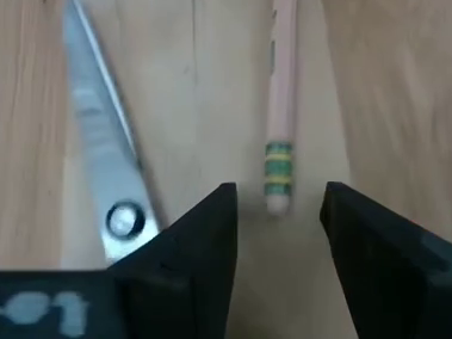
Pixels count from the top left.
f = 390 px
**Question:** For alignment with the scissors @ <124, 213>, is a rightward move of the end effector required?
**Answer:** No.

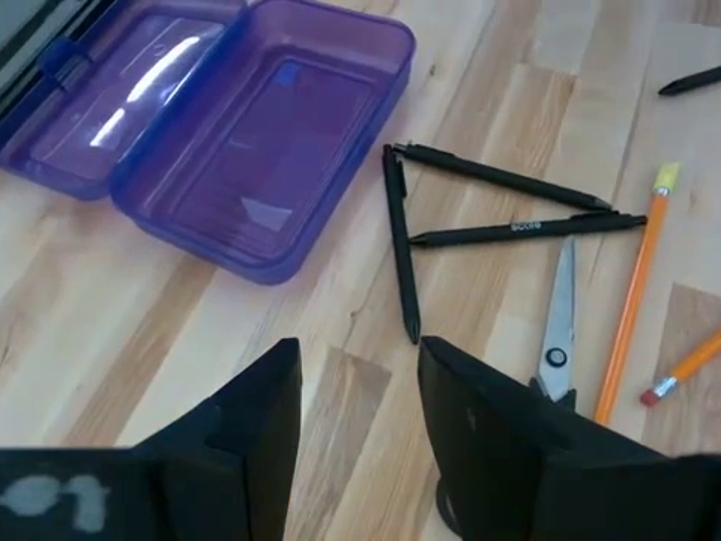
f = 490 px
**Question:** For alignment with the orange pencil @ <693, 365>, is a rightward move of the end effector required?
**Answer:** Yes.

